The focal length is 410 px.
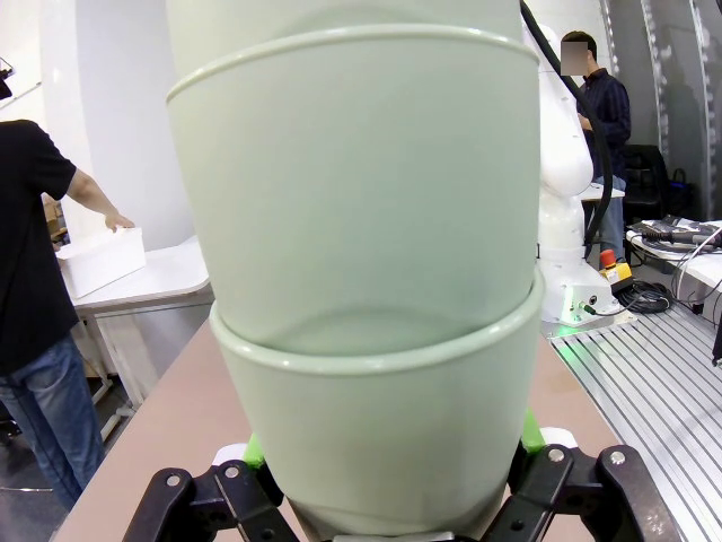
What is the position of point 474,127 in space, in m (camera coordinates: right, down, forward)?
(0.017, -0.023, 0.059)

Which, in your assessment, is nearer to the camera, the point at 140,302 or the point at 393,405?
the point at 393,405

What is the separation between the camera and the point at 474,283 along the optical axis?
2.68 inches

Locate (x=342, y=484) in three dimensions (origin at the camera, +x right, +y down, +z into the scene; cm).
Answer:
(-0.5, 4.5, 8.2)

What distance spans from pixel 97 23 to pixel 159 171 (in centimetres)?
103.7

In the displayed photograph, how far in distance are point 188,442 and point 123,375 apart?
198.0 centimetres

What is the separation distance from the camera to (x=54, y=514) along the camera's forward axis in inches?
50.09

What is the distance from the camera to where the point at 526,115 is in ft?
0.215

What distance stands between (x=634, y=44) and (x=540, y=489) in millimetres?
4113

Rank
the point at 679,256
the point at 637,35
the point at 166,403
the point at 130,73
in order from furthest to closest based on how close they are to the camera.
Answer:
the point at 637,35
the point at 130,73
the point at 679,256
the point at 166,403

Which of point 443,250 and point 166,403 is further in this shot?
point 166,403

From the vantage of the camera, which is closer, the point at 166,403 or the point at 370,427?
the point at 370,427

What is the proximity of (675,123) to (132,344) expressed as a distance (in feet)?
13.635

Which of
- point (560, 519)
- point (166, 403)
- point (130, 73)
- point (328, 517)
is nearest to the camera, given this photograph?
point (328, 517)

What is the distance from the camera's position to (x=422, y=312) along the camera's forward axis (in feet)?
0.219

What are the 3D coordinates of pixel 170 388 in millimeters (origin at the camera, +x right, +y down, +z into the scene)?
(-299, 171, 571)

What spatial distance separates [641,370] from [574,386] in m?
0.332

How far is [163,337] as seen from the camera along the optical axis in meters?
2.004

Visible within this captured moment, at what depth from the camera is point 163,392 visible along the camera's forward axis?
564 mm

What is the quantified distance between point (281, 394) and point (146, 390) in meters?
2.384

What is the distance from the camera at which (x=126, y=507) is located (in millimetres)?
343

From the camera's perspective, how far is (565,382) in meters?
0.454

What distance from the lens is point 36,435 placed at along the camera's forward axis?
883 millimetres
